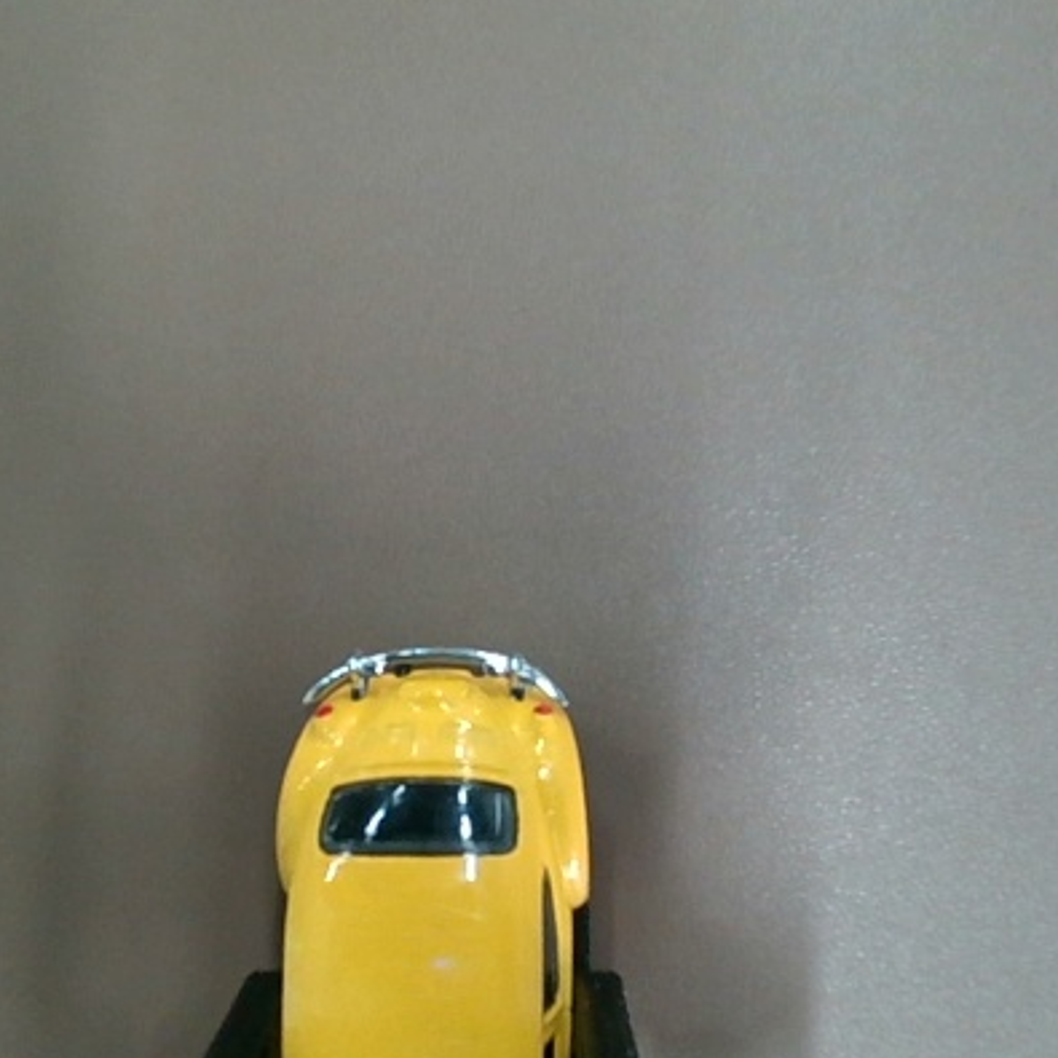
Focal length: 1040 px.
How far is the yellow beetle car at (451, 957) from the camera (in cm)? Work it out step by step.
True size ≈ 3.7 cm
Edge pixels: (284, 956), (573, 958)
Apparent size = √((573 - 284)² + (958 - 956)²) = 289 px
Depth = focal length · true size / apparent size = 1040 · 3.7 / 289 = 13.3 cm
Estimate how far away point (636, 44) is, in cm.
16.8
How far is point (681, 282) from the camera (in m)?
0.165
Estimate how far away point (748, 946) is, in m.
0.158
